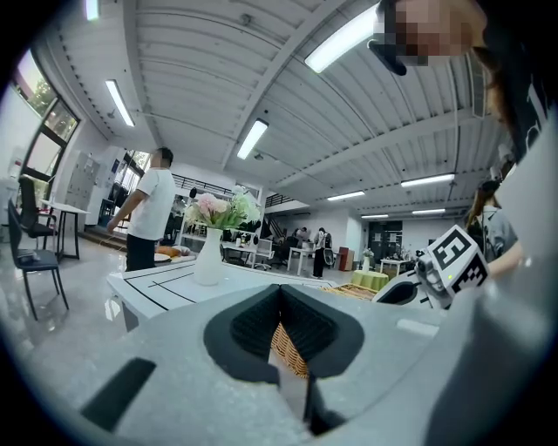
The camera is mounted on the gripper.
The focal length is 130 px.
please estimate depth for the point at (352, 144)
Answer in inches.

85.4

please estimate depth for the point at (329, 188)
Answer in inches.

168.7

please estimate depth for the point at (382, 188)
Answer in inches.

134.8

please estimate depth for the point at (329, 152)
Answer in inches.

102.7

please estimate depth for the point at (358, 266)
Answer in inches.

204.3

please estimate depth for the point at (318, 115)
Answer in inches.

68.4

